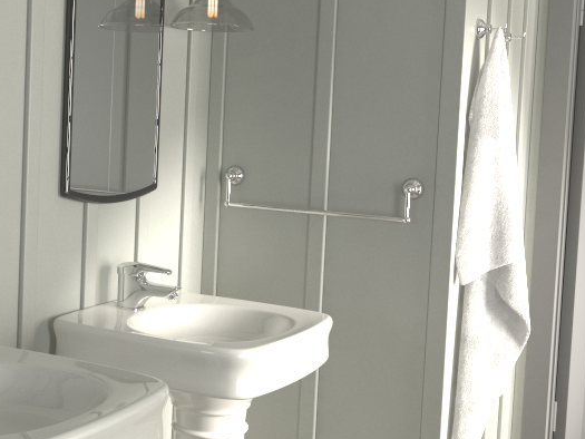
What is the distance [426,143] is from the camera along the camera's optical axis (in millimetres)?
2720

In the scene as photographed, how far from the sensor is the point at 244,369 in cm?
213

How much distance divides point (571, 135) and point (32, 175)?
2.11 m

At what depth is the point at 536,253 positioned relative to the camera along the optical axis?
3.62 m

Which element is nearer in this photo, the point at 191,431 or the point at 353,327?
the point at 191,431

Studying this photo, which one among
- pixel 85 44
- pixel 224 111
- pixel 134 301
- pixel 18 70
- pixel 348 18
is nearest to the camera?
pixel 18 70

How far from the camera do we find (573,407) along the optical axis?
3.70 metres

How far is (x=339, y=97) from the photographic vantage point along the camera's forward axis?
2.81 m

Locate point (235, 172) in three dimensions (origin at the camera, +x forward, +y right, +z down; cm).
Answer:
(294, -17, -14)

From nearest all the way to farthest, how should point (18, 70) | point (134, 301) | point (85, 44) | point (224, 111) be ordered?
1. point (18, 70)
2. point (85, 44)
3. point (134, 301)
4. point (224, 111)

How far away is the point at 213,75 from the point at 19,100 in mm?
894

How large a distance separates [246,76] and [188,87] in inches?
7.7

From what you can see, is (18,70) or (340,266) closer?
(18,70)

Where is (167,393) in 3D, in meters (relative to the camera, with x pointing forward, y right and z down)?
(1.80, -0.23, 0.32)

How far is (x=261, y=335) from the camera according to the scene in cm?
256

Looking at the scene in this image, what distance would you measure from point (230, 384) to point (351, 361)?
2.59ft

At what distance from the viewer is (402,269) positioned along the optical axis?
9.10 ft

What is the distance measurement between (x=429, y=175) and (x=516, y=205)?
10.7 inches

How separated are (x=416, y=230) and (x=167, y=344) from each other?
89 centimetres

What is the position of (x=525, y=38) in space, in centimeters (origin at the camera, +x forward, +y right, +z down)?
(335, 77, -60)

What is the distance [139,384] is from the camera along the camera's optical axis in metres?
1.80

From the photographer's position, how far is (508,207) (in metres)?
2.76
